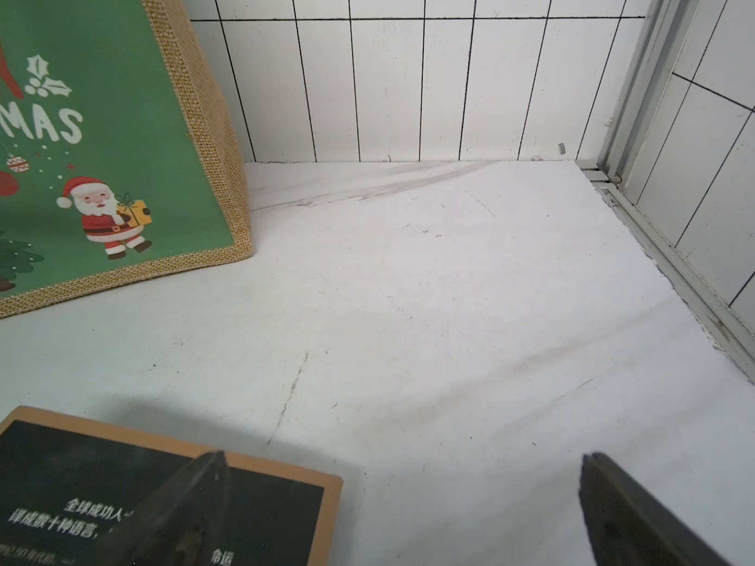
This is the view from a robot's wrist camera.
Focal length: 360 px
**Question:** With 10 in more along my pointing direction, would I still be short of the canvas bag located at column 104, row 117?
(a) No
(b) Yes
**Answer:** (a) No

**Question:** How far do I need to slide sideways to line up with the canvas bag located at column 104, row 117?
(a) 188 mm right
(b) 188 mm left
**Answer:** (b) 188 mm left

